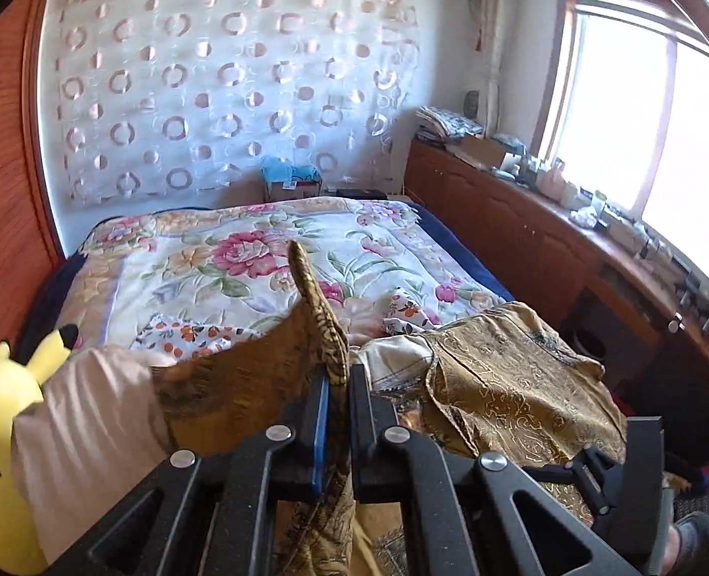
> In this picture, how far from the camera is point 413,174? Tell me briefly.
I'd say 1918 mm.
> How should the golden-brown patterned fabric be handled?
It should be gripped firmly by an edge and moved slowly so that it does not snag or bunch up.
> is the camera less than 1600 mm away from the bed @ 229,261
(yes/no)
Yes
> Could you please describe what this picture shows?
A black gripper holds up part of a golden-brown patterned fabric item in front of a bed with a floral cover, in a bedroom with a bright window, a long wooden cabinet and a yellow plush toy at the left edge.
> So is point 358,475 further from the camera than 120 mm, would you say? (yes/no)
No
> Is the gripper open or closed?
Closed or nearly closed.
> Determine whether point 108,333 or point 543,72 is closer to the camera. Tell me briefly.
It looks like point 108,333 is nearer.
